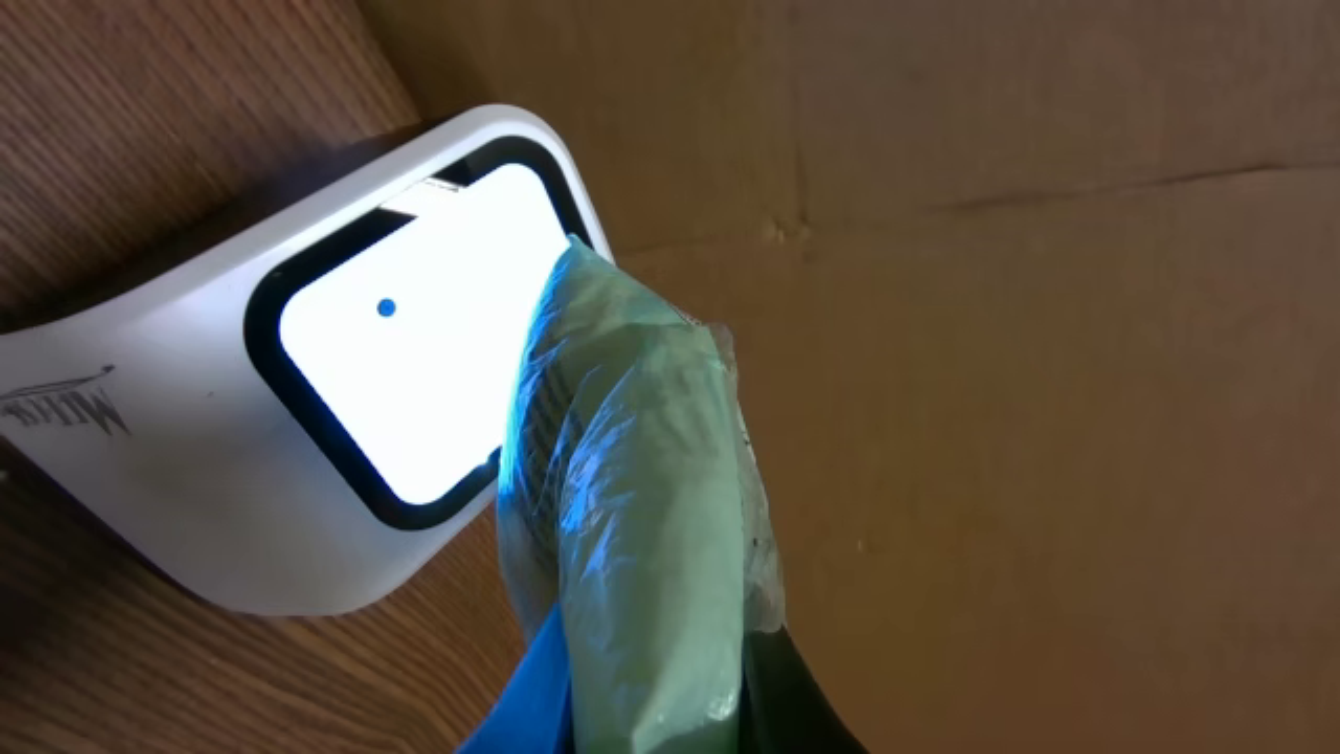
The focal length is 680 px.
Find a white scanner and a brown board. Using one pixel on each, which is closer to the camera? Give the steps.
White scanner: at (210, 522), depth ≈ 14.7 cm
Brown board: at (1006, 315), depth ≈ 24.1 cm
Compare the depths: 14.7 < 24.1
Answer: white scanner
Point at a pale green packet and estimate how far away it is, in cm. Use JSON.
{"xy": [637, 522], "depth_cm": 7.2}
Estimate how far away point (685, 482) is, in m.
0.074
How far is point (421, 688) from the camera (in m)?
0.241
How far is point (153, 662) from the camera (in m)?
0.169
